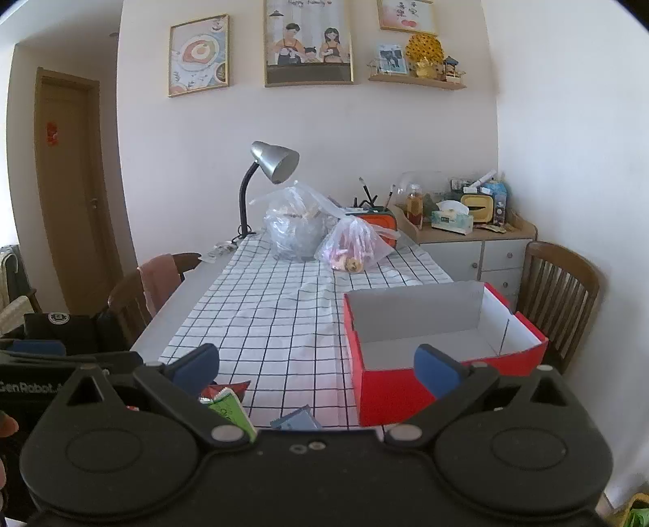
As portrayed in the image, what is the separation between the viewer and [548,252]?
3.156ft

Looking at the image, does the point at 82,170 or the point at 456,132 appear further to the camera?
the point at 82,170

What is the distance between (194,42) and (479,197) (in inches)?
57.14

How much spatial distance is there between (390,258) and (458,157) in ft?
2.426

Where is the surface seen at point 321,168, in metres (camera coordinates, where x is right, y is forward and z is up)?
(0.006, 1.261, 0.468)

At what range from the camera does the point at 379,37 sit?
1030mm

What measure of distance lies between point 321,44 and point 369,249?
0.949 m

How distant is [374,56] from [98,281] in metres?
2.732

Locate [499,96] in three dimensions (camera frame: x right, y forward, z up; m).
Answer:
(0.898, 1.110, 0.898)

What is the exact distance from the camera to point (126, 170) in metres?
1.174

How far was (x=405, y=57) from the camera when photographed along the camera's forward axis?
3.365ft

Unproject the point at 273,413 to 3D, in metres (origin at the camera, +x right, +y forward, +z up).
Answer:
(-0.068, 0.407, -0.200)

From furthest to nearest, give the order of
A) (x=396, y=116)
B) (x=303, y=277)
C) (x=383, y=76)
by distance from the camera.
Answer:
(x=396, y=116), (x=383, y=76), (x=303, y=277)

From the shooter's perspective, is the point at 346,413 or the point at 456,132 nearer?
the point at 346,413

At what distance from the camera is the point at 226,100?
1109mm

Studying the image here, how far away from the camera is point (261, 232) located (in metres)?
1.213

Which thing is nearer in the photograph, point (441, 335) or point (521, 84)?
point (441, 335)

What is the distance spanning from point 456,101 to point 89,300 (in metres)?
2.969

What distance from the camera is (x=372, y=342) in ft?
1.823

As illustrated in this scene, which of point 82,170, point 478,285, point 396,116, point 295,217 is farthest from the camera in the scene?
point 82,170

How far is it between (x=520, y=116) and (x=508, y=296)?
0.840 meters

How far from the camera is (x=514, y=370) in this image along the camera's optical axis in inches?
13.21

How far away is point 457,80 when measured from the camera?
1.029m
